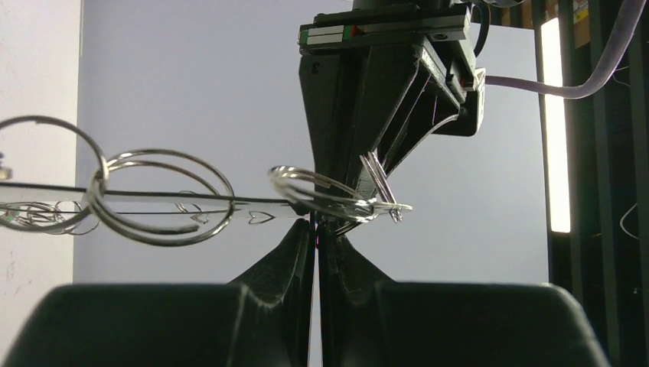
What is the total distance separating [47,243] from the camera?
504mm

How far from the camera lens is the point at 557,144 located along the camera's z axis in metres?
1.995

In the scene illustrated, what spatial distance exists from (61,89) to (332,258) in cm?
67.1

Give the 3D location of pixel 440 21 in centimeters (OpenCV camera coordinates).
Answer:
(4.7, -6.5, 13.2)

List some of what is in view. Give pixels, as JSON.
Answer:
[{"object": "flat metal strip", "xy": [260, 208]}]

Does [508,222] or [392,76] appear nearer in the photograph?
[392,76]

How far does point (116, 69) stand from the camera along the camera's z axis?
699 millimetres

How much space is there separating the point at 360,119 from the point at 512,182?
91.0 centimetres

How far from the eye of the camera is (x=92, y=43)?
2.262 feet

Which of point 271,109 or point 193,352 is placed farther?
point 271,109

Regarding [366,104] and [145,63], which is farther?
[145,63]

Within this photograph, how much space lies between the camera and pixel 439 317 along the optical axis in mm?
31

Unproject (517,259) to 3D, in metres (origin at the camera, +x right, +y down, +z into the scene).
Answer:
(0.526, 0.206, 0.887)

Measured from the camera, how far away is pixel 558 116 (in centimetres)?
201.4

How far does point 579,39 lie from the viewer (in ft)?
7.055

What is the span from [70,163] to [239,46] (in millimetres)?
426

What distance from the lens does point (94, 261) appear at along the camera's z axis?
663mm

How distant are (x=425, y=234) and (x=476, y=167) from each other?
0.747 feet
